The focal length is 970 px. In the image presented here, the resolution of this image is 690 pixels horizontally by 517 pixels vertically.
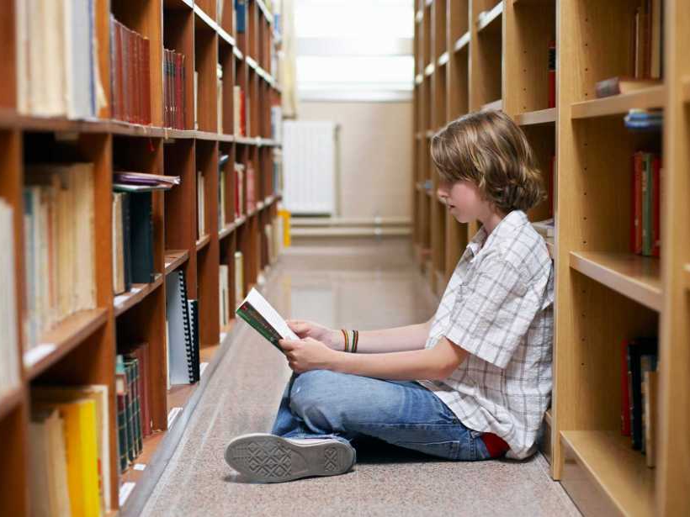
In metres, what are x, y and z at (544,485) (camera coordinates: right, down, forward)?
(0.45, 0.51, 2.17)

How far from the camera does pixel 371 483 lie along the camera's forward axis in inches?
86.4

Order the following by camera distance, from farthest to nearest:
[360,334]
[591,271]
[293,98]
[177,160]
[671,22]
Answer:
[293,98] → [177,160] → [360,334] → [591,271] → [671,22]

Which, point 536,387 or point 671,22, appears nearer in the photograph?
point 671,22

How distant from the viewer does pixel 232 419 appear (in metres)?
2.75

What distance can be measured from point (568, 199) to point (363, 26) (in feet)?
19.4

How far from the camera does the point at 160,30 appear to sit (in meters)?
2.45

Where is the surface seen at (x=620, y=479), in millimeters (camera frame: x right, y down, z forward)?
(532, 427, 1882)

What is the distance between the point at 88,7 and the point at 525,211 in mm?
1106

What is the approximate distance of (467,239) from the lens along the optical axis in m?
3.81

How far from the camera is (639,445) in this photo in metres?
2.07

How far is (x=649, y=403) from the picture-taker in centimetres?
198

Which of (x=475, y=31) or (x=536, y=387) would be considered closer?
(x=536, y=387)

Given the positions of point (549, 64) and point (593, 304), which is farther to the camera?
point (549, 64)

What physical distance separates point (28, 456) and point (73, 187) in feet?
1.87

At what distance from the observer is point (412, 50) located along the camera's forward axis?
7.51m

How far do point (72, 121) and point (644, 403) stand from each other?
1273mm

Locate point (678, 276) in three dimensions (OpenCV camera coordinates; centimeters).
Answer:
(51, 3, 149)

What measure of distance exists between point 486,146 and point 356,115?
5691 millimetres

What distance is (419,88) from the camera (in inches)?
261

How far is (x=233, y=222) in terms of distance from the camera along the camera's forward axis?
13.7ft

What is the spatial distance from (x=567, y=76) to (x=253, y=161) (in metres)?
3.34

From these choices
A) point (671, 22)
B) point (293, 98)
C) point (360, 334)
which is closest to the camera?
point (671, 22)
